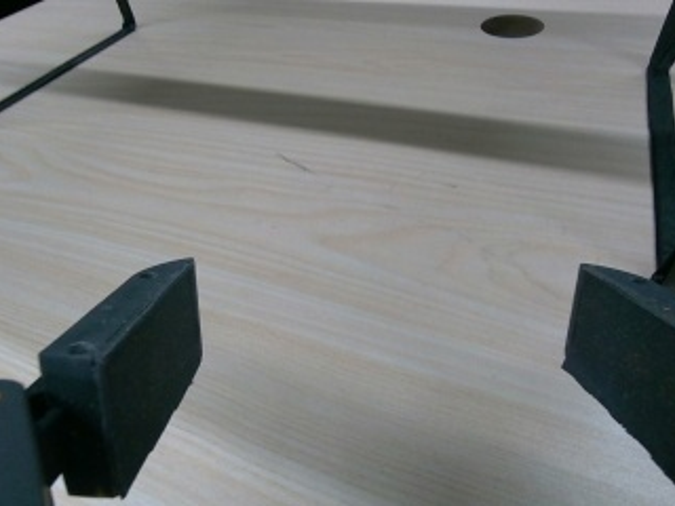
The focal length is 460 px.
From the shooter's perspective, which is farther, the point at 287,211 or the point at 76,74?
the point at 76,74

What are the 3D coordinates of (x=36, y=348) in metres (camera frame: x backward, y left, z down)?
(-0.195, 0.128, 0.041)

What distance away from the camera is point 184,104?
0.334 m

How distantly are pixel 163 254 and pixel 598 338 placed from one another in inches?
7.77

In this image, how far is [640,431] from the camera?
2.94 inches

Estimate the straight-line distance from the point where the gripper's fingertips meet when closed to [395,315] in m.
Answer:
0.080

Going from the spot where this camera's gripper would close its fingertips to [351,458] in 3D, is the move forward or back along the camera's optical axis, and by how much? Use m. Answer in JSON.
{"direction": "forward", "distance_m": 0.039}

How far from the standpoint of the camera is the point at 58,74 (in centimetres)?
39.3

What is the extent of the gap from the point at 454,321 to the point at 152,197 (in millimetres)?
181

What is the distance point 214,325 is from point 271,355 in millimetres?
31

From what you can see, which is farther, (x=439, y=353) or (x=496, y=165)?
(x=496, y=165)

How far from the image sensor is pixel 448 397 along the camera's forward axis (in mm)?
162

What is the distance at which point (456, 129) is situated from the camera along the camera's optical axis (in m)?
0.277

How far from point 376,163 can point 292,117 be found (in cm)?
8.0

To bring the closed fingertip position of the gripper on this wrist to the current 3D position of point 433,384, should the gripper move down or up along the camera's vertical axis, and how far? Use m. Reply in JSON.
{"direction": "down", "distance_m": 0.042}

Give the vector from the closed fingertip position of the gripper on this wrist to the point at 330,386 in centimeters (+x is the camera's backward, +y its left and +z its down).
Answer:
(-5.8, 1.2, 4.3)

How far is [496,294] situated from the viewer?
191 millimetres

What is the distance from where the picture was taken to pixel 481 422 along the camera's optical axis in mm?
155

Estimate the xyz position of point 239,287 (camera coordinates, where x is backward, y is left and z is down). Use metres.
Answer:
(-0.208, 0.044, 0.016)

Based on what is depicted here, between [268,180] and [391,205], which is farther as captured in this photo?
[268,180]

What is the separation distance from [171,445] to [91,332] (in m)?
0.112

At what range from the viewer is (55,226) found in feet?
0.827

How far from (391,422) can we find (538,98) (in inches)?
9.29

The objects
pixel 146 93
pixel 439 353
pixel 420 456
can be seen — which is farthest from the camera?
pixel 146 93

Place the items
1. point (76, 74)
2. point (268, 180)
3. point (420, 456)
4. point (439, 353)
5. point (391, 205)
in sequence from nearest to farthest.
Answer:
point (420, 456), point (439, 353), point (391, 205), point (268, 180), point (76, 74)

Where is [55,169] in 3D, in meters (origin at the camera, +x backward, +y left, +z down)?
(-0.291, 0.179, -0.053)

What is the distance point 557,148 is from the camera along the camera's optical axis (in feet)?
0.837
